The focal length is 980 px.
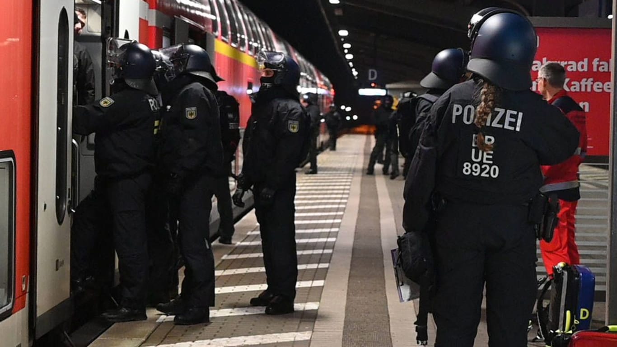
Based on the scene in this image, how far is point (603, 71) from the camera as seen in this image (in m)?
7.96

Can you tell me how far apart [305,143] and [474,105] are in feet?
9.91

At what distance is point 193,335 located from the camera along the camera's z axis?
22.0ft

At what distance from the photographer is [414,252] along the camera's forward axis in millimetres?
4609

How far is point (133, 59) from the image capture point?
677cm

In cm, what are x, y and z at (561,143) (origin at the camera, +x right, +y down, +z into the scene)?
(120, -14, 464)

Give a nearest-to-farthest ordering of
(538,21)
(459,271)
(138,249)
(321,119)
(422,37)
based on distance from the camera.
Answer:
(459,271), (138,249), (538,21), (321,119), (422,37)

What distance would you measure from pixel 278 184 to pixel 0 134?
290 cm

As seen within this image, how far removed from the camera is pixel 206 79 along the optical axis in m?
7.17

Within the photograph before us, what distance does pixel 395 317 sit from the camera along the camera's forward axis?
7574 millimetres

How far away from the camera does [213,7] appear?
1149 centimetres

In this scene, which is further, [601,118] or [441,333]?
[601,118]

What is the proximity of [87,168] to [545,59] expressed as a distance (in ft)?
12.3

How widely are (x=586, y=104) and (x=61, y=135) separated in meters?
4.28

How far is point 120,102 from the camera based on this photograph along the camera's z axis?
665 cm

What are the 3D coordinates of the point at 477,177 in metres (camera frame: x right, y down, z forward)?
(0.78, 0.02, 4.52)

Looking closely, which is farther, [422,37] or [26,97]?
[422,37]

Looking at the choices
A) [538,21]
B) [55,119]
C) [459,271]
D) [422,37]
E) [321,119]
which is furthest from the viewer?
[422,37]

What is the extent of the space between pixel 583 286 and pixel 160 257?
3192 mm

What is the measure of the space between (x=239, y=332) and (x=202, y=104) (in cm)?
162

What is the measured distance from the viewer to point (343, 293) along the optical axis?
28.0ft

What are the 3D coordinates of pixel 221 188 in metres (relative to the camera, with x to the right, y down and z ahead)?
(-0.95, 0.16, 10.77)
